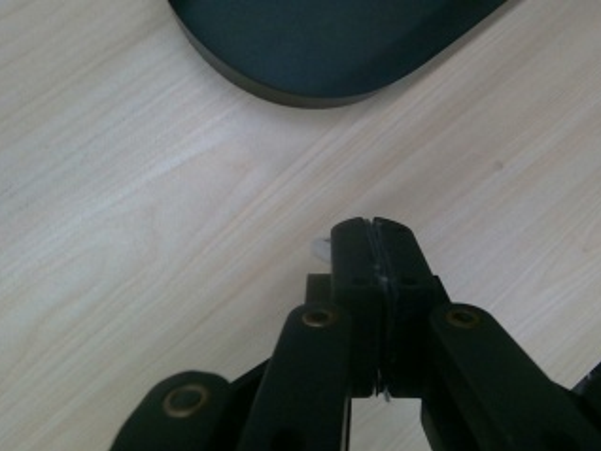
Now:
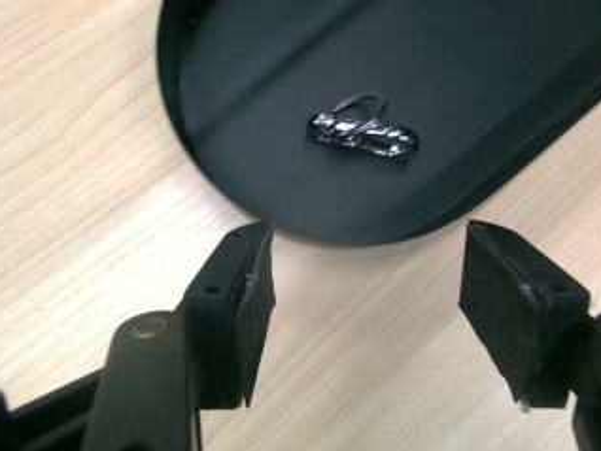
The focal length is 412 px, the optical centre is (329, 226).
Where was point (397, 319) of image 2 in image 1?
[347, 169]
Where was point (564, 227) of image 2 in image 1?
[486, 102]
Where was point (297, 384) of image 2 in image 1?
[265, 215]
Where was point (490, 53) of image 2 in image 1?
out of view
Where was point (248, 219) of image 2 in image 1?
[224, 78]
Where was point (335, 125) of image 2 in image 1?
out of view
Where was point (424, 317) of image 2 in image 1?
[368, 168]
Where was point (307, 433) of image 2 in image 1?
[272, 253]
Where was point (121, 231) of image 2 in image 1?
[113, 81]
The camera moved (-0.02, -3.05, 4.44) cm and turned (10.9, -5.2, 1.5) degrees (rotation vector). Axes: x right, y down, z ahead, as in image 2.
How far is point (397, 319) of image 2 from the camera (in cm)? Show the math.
Match in image 1: (347, 169)
Lens distortion: small
With the camera's turn undone = (347, 169) rotated by (-10.9, 5.2, -1.5) degrees = (384, 247)
Parallax in y = 247 - 319 = -72 px
Pixels from centre = 247 - 226 = 21 px
Depth = (focal length * move down - pixels from centre * move ahead) / parallax = (412 * (-3.05) - 21 * 4.44) / (-72) = (-1256.6 - 93.24) / (-72) = -1349.84 / (-72) = 18.7 cm
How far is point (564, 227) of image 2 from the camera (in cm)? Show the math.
Match in image 1: (486, 102)
Lens distortion: small
With the camera's turn undone = (486, 102) rotated by (-10.9, 5.2, -1.5) degrees = (521, 176)
Parallax in y = 176 - 227 = -51 px
Pixels from centre = 176 - 226 = -50 px
Depth = (focal length * move down - pixels from centre * move ahead) / parallax = (412 * (-3.05) - (-50) * 4.44) / (-51) = (-1256.6 - (-222)) / (-51) = -1034.6 / (-51) = 20.3 cm
